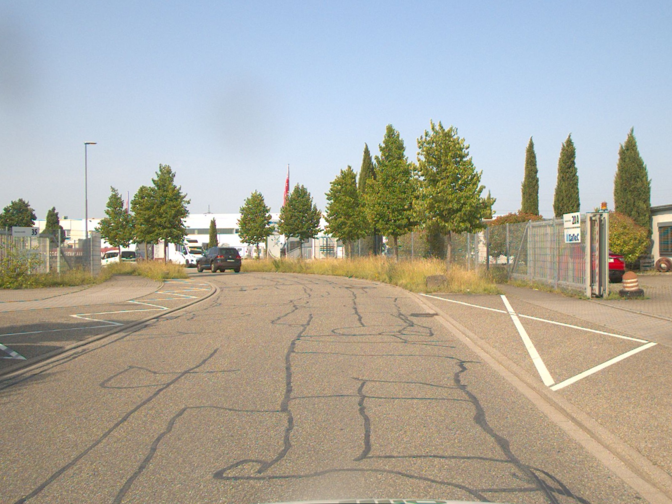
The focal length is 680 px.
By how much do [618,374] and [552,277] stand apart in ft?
42.7

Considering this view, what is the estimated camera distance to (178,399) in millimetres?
6986

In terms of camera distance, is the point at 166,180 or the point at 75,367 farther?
the point at 166,180

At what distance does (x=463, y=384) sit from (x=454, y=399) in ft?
2.83

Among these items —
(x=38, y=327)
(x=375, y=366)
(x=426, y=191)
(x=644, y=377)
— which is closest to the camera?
(x=644, y=377)

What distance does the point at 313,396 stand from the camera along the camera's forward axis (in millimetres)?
7153

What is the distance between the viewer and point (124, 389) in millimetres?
7580

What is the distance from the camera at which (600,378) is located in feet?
24.8

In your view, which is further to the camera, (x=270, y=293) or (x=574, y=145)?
(x=574, y=145)

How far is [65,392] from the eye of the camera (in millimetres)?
7687

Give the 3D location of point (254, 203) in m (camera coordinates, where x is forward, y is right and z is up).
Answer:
(51.42, -6.15, 3.48)

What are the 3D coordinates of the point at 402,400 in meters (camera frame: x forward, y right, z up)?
(6.85, 0.68, -1.43)

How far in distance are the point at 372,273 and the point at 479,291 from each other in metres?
10.8

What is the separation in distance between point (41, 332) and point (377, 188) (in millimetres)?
19576

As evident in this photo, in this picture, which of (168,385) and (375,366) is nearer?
(168,385)

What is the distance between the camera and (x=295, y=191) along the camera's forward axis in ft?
149

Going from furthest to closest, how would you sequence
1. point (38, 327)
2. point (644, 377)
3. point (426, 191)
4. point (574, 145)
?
point (574, 145), point (426, 191), point (38, 327), point (644, 377)

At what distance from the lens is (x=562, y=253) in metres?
19.6

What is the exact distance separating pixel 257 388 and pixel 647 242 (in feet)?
85.8

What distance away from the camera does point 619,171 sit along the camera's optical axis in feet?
108

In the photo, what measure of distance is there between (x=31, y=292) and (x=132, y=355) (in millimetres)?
14008

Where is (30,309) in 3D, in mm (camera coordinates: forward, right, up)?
(16903, -7487, -1352)

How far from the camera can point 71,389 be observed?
25.4 feet
